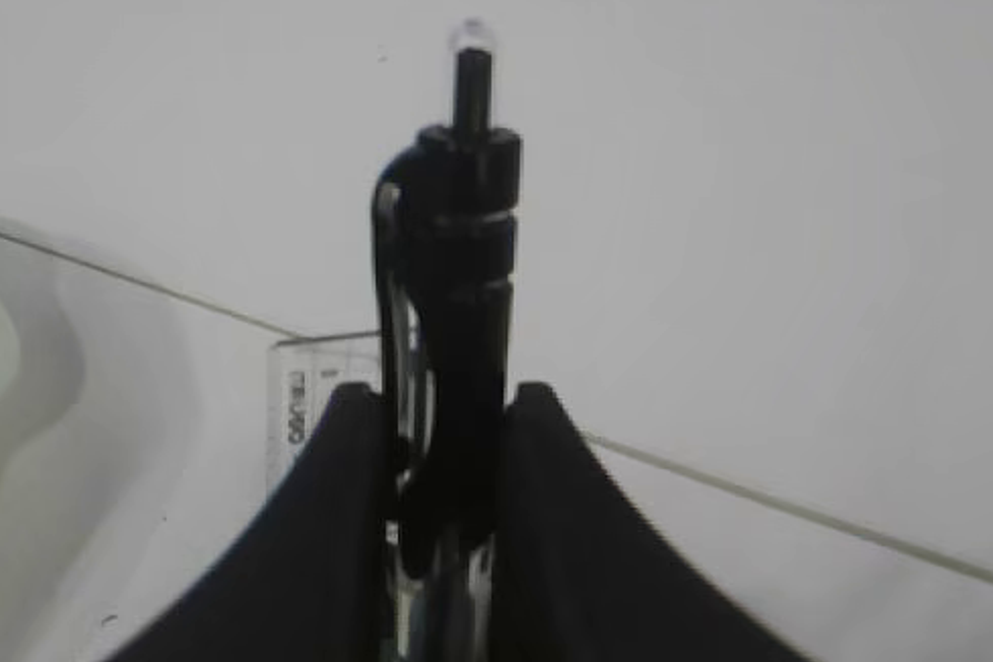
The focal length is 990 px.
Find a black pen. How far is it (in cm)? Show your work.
Pixel: (445, 195)
Edges: (384, 372), (504, 379)
Size in the image = √((504 − 384)² + (379 − 372)²) = 120 px
Physical size ≈ 1.3 cm
Distance = focal length × physical size / size in the image = 990 × 1.3 / 120 = 10.7 cm
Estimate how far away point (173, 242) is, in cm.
39.0
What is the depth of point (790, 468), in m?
0.300
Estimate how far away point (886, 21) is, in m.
0.485
